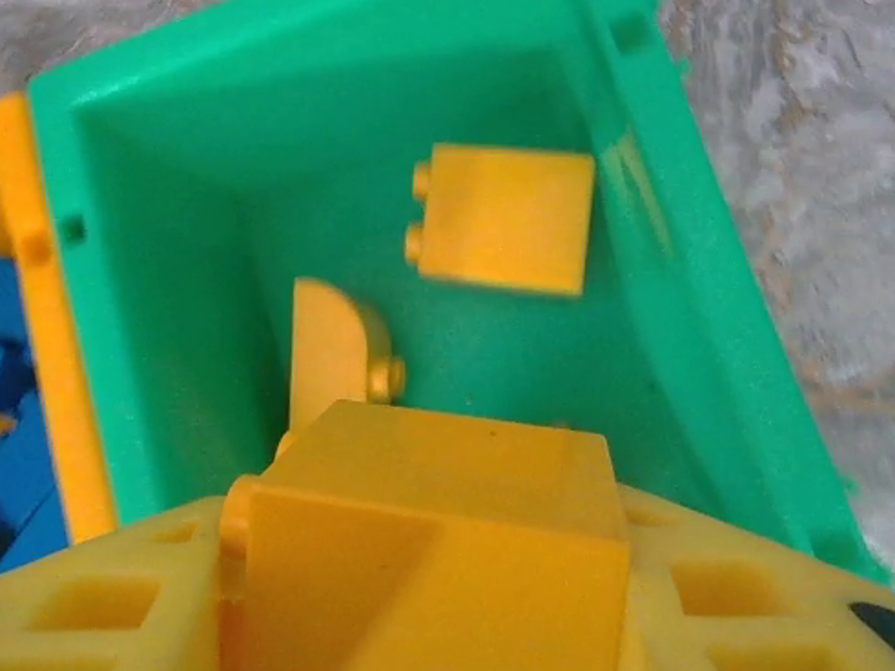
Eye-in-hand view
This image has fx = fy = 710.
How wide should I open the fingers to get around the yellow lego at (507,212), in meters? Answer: 0.04 meters wide.
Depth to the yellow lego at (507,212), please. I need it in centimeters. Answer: About 17 centimeters from the camera.
